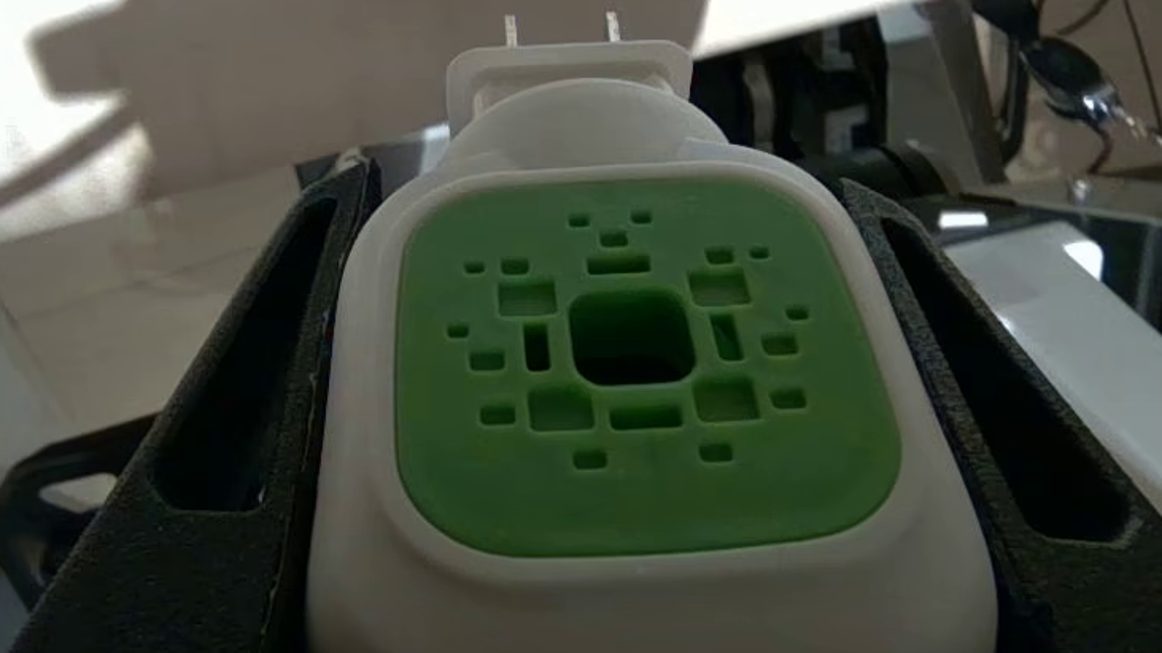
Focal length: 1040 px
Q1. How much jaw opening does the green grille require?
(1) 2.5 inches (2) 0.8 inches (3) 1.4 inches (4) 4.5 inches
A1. (3)

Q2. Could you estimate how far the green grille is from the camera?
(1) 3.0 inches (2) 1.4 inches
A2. (1)

